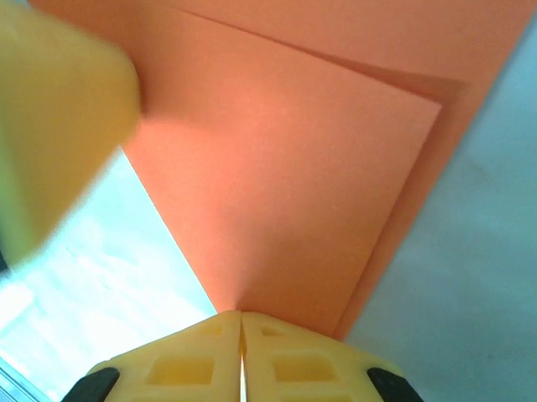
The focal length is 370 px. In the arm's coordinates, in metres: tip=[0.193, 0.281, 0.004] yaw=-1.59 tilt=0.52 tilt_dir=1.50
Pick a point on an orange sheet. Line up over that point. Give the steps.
Orange sheet: pixel (272, 155)
Where the gripper would land: (246, 328)
Gap right in the image ≈ 0.007 m
Gap up in the image ≈ 0.048 m
Image right, in the arm's axes = (cos(yaw), sin(yaw)) = (cos(-1.59), sin(-1.59)) = (-0.019, -1.000)
Image up, in the arm's axes = (-sin(yaw), cos(yaw)) = (1.000, -0.019)
Move = gap right × image right + gap up × image up = 0.007 × (-0.019, -1.000) + 0.048 × (1.000, -0.019) = (0.048, -0.008) m
Goal = tip + move = (0.193, 0.281) + (0.048, -0.008) = (0.241, 0.273) m
Distance to move = √(0.048² + (-0.008)²) = 0.049 m
Already lined up (within 0.02 m)? 0.049 ≥ 0.02, so no
